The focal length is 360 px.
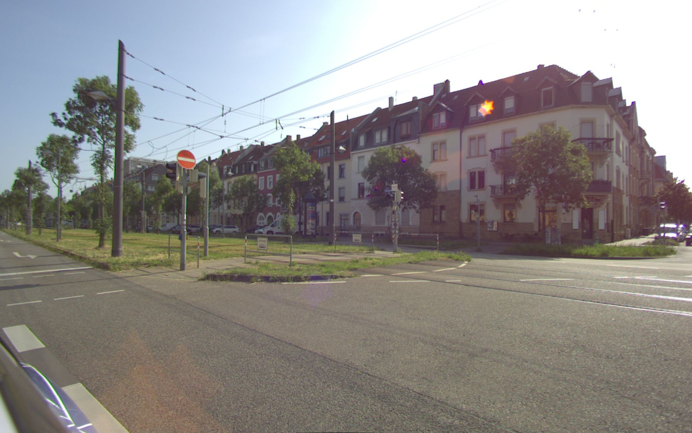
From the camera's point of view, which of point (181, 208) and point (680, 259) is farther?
point (181, 208)

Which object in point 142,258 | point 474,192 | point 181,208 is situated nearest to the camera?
point 142,258

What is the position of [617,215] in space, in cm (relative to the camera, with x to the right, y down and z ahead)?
(2657, 0, 3450)

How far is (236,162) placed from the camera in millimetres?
76749

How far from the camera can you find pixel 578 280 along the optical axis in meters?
8.45

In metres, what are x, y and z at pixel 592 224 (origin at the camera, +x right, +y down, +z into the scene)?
(24.13, 0.89, 34.44)

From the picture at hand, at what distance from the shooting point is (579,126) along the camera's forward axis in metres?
31.2

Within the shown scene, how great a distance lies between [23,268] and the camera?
1180 centimetres

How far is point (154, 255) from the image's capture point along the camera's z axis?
49.2 ft

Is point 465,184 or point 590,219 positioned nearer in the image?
point 590,219

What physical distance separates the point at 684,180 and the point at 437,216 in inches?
1427

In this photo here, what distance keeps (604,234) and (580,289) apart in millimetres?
29588

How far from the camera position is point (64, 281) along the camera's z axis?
29.4 feet

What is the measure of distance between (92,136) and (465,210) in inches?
1282

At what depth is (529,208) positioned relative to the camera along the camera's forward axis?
33.4 metres

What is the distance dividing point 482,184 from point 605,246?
1757cm

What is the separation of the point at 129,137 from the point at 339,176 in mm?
34856

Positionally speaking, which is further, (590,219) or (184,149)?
(590,219)

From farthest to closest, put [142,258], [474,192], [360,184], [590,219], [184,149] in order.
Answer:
1. [360,184]
2. [474,192]
3. [590,219]
4. [142,258]
5. [184,149]

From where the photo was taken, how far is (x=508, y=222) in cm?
3495

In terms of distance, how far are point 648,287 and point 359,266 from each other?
6905mm

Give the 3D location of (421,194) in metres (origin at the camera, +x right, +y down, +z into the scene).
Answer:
(7.14, -1.81, 31.84)

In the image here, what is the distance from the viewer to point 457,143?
126 feet
